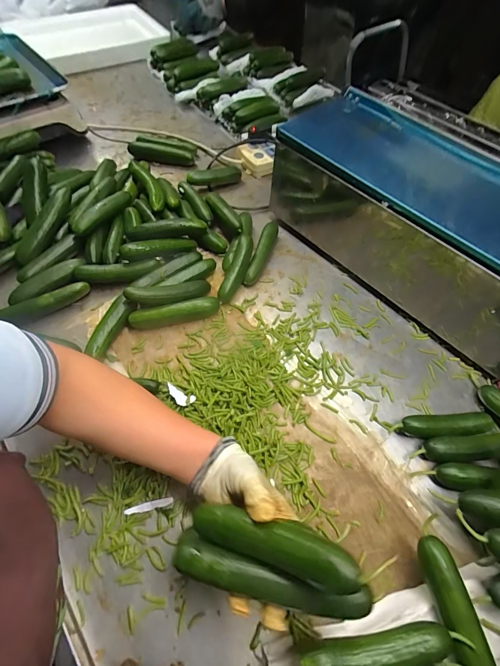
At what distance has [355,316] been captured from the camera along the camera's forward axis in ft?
1.730

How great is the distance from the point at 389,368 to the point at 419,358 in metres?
0.057

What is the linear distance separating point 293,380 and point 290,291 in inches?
6.45

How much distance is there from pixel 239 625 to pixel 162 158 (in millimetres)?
808

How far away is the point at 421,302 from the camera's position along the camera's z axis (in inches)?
21.83

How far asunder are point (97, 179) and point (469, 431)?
0.752m

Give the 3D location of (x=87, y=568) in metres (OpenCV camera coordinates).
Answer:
(-0.177, 0.256, 0.343)

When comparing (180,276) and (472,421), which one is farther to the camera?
(180,276)

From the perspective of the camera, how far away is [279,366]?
1.548 feet

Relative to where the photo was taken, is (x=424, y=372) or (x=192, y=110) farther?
(x=192, y=110)

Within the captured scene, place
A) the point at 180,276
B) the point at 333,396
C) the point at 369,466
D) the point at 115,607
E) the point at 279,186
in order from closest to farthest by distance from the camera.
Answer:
1. the point at 115,607
2. the point at 369,466
3. the point at 333,396
4. the point at 180,276
5. the point at 279,186

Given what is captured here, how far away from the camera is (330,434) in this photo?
42.7 centimetres

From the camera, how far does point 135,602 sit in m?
0.332

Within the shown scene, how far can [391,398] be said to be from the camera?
45.9 cm

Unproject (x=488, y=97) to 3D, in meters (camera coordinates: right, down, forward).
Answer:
(0.623, -0.615, 0.825)

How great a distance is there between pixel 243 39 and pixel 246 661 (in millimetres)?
1301

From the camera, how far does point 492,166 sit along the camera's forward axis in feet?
1.529

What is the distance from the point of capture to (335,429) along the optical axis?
1.410 feet

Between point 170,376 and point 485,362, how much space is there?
0.479m

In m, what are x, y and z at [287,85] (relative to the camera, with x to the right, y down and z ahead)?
(0.095, -0.631, 0.803)

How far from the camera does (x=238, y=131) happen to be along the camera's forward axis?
0.777m

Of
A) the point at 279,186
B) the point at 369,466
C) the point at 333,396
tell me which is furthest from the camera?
the point at 279,186

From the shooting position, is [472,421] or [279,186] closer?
[472,421]
